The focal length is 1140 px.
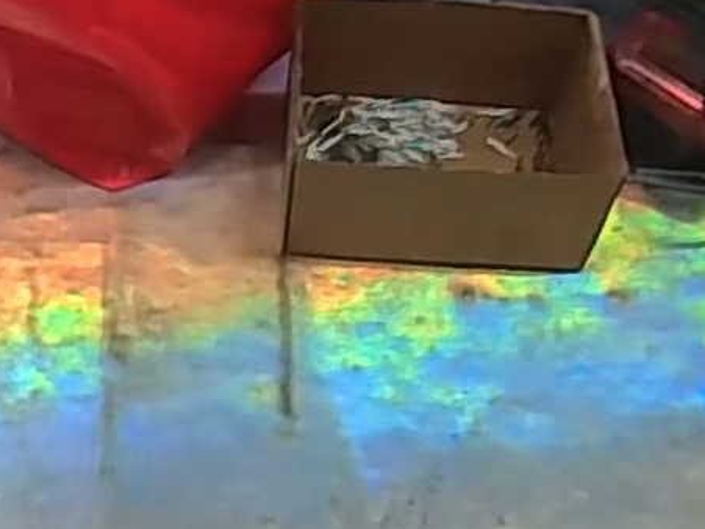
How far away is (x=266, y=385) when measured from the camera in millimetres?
514

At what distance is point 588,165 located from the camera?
1.781ft

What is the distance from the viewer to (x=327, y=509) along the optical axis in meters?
0.483

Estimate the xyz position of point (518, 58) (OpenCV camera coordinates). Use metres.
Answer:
(0.085, -0.107, 0.606)

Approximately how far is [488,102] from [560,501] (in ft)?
0.750

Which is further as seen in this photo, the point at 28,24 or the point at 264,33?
the point at 264,33

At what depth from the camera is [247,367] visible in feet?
1.701

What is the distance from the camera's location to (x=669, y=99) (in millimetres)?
572

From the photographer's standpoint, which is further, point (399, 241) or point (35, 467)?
point (399, 241)

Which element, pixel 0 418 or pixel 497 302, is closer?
pixel 0 418

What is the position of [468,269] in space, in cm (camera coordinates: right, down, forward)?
(5.6, 0.3, 56.8)

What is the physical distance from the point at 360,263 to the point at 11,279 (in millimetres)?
169

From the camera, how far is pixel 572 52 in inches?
23.54

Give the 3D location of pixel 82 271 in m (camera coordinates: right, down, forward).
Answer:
(-0.130, 0.004, 0.536)

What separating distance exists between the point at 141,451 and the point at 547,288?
213mm

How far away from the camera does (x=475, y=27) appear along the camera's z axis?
58.1 centimetres

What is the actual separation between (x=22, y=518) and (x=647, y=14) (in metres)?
0.382

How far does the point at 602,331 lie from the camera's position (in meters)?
0.554

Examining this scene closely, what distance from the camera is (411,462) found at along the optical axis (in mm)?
501

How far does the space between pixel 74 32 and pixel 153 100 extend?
2.43 inches

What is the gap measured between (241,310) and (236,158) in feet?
0.304
